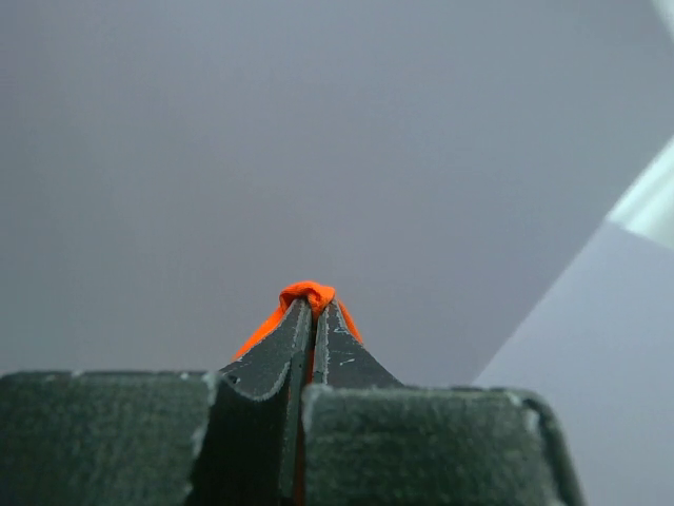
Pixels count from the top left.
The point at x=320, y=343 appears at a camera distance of 10.0 centimetres.
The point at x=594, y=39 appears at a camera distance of 72.3 centimetres.
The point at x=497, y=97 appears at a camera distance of 72.2 centimetres.
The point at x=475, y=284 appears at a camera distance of 91.6 centimetres.
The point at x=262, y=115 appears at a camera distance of 62.8 centimetres.
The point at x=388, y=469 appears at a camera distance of 3.0 centimetres.
